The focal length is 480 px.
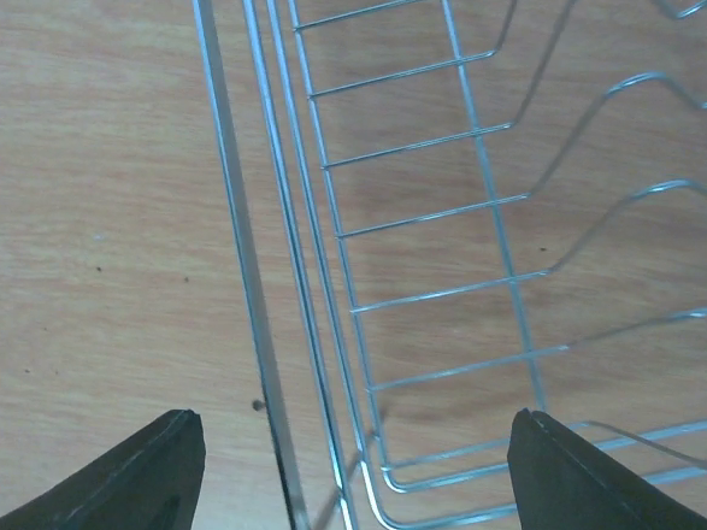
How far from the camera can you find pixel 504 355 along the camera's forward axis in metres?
0.21

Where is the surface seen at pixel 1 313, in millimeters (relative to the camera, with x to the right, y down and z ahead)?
(-161, 22, 215)

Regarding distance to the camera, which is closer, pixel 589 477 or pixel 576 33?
pixel 589 477

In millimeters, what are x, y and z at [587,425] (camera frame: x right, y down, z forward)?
(102, 70, 204)

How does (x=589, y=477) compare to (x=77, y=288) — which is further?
(x=77, y=288)

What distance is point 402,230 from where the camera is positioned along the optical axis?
21.4 centimetres

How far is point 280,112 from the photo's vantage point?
0.22 m

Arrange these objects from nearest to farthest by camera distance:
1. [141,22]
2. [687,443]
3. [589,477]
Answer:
[589,477] → [687,443] → [141,22]

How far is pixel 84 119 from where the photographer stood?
22.2 cm

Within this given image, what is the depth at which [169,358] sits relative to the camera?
0.21 meters

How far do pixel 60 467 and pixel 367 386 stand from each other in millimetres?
142

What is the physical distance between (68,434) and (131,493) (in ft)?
0.58

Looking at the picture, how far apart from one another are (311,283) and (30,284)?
0.425 ft

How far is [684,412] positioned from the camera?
0.20 meters

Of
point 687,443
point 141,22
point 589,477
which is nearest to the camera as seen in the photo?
point 589,477

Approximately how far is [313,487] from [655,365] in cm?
15.9

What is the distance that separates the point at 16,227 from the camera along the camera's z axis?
218mm

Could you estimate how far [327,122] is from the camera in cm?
21.9

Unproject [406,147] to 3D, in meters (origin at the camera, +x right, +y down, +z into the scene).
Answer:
(0.024, -0.053, 0.216)

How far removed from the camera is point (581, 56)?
218mm

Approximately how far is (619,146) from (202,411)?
22.3 cm

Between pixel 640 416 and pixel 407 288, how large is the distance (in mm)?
116
